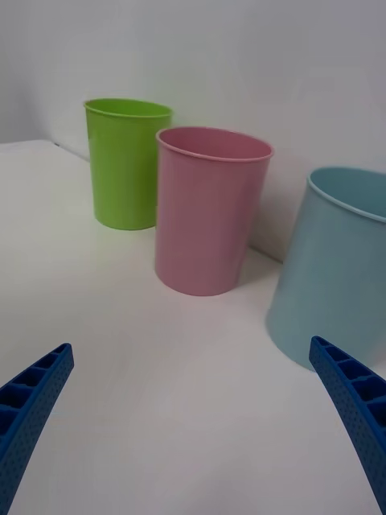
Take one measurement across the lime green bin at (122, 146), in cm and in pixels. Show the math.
Physical span ~ 26.0 cm
Opposite edges: (128, 99), (128, 228)
Span in the image = 228 - 99 = 129 px
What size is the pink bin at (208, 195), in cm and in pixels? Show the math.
Physical span ~ 25.9 cm
Opposite edges: (212, 295), (215, 129)
Span in the image = sqrt((215 - 212)**2 + (295 - 129)**2) = 166 px
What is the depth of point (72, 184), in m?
0.79
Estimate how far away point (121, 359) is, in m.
0.39
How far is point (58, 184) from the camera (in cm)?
77.9
